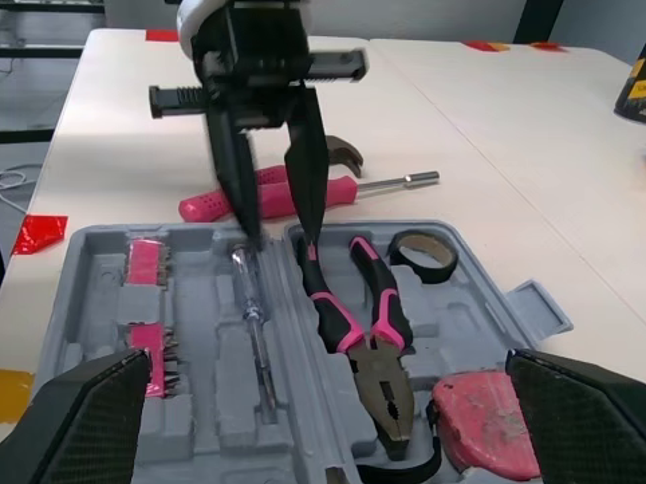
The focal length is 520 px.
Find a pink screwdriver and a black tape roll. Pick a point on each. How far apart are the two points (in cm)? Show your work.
Pink screwdriver: at (205, 208), depth ≈ 36.4 cm
Black tape roll: at (432, 244), depth ≈ 34.2 cm
Difference across the image ≈ 15.5 cm
Depth difference = 36.4 - 34.2 = 2.2 cm
Straight-line distance = √(difference across the image² + depth difference²) = √(15.5² + 2.2²) = 15.7 cm
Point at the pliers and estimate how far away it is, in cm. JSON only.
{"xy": [374, 353], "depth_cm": 26.3}
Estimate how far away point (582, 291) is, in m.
0.347
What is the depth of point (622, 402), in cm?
7.0
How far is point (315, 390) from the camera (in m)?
0.243
